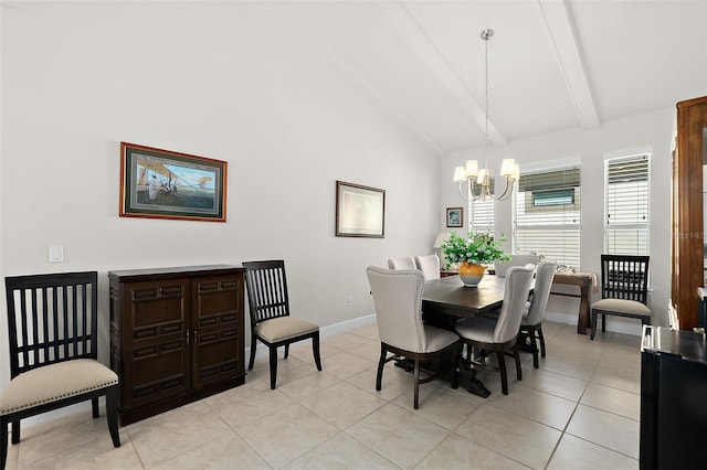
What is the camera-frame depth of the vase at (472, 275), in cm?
326.0
